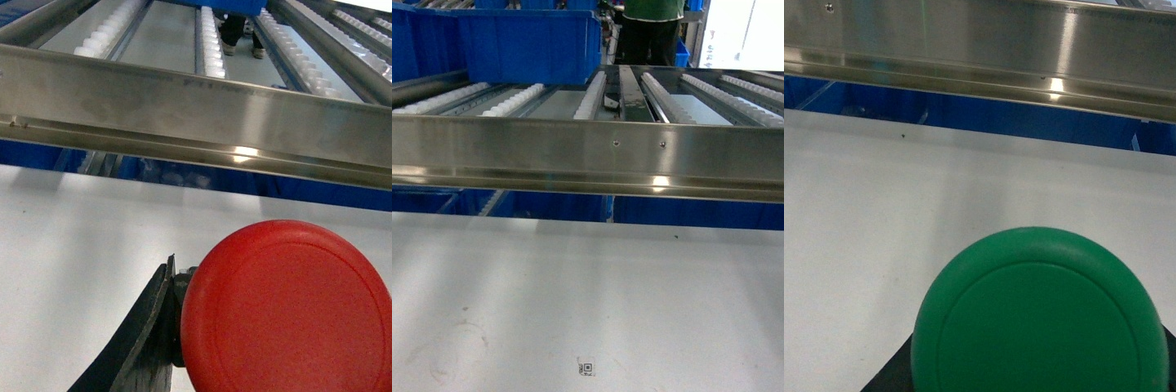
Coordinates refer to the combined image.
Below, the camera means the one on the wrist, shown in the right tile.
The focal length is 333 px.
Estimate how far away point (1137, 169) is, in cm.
42.3
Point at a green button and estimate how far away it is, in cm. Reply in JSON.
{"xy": [1039, 318], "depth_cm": 6.2}
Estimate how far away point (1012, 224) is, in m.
0.353
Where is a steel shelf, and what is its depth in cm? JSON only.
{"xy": [998, 44], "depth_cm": 31.2}
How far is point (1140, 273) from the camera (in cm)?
32.6
